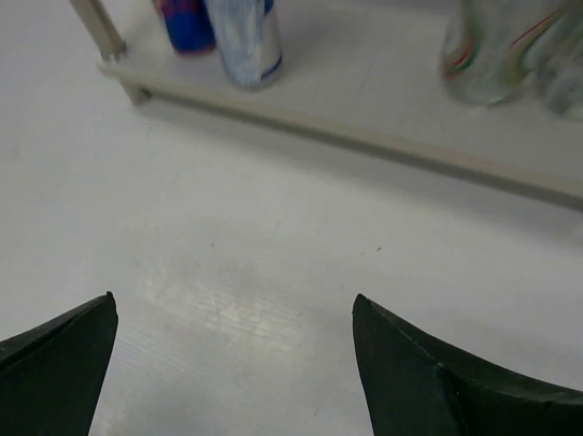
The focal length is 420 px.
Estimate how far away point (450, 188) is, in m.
0.363
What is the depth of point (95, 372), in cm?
13.0
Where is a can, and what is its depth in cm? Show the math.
Position in the image: (244, 24)
Endpoints: (218, 45), (278, 37)
Size in pixels = √((278 - 218)² + (45 - 37)²) = 61 px
Physical size ≈ 4.8 cm
Depth = focal length × physical size / size in pixels = 420 × 4.8 / 61 = 33.0 cm
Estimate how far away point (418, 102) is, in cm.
32.4
